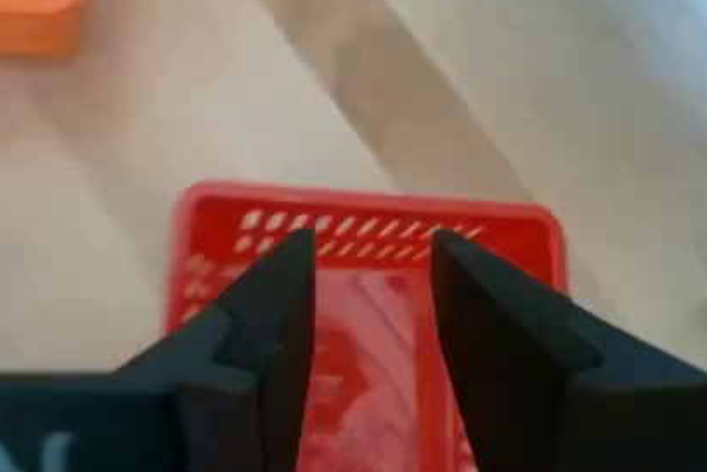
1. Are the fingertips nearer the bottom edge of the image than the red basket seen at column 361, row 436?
no
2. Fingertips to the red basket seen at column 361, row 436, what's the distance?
0.111 m
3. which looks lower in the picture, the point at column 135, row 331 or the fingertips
the point at column 135, row 331
